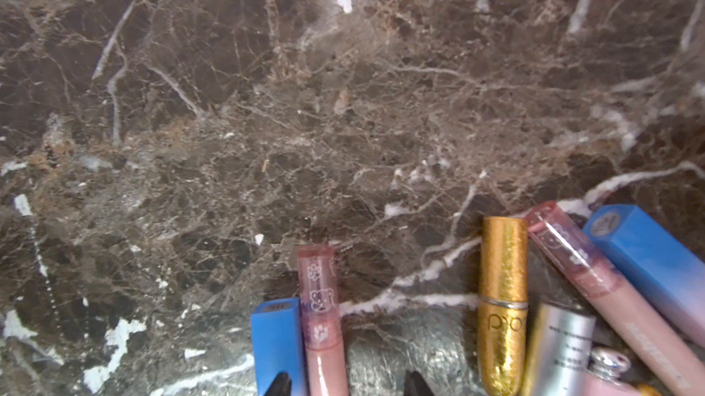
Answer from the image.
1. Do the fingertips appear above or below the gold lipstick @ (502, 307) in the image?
below
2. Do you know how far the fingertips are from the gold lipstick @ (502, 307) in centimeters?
7.4
